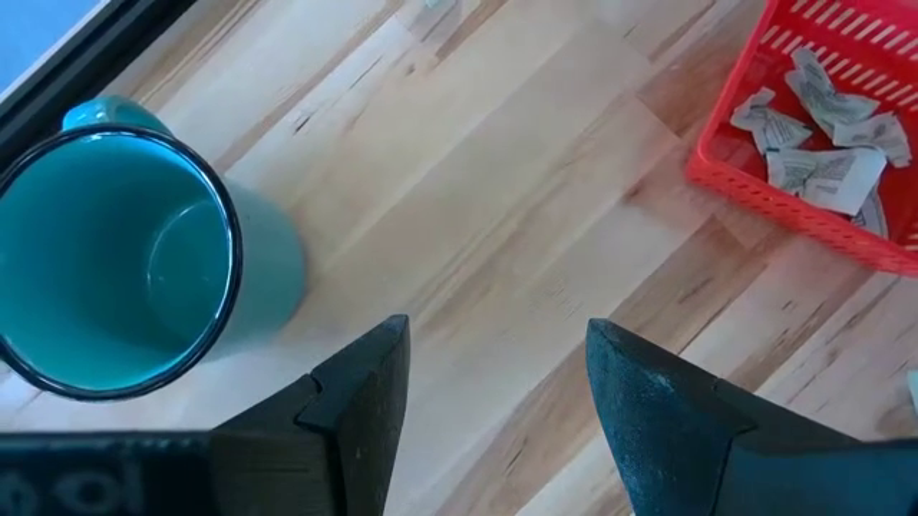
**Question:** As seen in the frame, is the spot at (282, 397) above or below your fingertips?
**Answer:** In the frame, the spot at (282, 397) is below the fingertips.

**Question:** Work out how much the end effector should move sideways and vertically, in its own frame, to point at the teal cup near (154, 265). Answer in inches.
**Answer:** The gripper should go 7.5 inches left and 1.5 inches down.

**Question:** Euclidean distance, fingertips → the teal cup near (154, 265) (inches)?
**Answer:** Looks like 9.7 inches.

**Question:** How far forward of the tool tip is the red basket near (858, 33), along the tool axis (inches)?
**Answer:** Close to 6.8 inches.

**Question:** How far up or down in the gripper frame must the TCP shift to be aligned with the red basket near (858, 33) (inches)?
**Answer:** It's 3.4 inches up in the gripper's frame.

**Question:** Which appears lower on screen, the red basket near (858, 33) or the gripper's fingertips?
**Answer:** In the camera image, the gripper's fingertips appear lower than the red basket near (858, 33).

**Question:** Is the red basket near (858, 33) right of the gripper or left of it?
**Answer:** Hmm, right.

